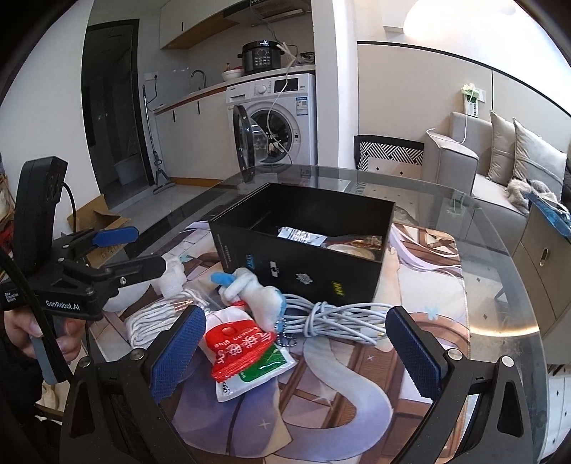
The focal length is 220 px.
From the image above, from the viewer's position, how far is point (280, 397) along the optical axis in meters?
0.139

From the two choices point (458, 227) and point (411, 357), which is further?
point (458, 227)

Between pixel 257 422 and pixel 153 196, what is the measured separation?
7.723 ft

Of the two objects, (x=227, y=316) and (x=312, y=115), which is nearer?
(x=227, y=316)

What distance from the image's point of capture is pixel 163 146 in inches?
72.49

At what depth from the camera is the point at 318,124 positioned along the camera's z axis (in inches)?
42.88

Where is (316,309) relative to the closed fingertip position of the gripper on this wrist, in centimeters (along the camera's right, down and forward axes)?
(1.6, 1.5, 4.7)

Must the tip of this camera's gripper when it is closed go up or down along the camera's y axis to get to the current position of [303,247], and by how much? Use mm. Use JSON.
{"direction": "up", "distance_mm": 36}

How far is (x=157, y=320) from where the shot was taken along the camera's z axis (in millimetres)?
172

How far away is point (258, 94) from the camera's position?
1.062 m

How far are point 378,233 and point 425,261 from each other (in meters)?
0.078

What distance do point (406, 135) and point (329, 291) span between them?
1.610 meters

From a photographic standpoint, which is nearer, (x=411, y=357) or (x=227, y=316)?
(x=411, y=357)

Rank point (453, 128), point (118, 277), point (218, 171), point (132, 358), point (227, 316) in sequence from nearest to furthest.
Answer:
point (132, 358), point (118, 277), point (227, 316), point (453, 128), point (218, 171)

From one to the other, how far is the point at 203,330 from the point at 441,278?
26.1 cm

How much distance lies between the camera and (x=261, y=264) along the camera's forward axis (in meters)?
0.217

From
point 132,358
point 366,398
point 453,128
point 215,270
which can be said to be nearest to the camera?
point 132,358

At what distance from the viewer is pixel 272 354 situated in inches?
6.44

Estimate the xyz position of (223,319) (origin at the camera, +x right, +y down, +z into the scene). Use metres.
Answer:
(-0.059, 0.060, 0.166)

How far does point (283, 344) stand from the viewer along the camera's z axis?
0.582 ft

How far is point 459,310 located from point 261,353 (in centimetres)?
21.0

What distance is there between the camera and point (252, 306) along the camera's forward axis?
0.181 metres

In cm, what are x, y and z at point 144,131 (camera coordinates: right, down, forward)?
(-156.9, -119.9, 161.8)

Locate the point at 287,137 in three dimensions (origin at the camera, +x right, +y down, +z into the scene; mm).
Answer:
(-49, -647, 1180)

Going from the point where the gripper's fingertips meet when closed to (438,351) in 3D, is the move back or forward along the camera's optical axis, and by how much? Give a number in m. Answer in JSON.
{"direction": "back", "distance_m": 0.066}

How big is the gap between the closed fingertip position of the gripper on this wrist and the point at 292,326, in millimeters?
57

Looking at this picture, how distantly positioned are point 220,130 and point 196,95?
42.4cm
